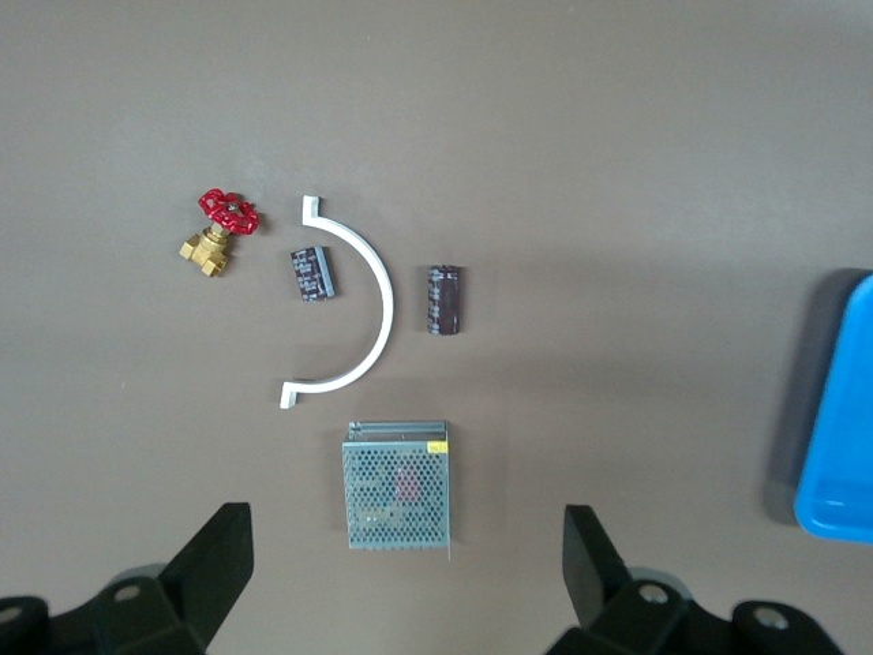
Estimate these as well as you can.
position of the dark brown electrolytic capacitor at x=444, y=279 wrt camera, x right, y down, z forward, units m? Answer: (0.003, -0.048, 0.470)
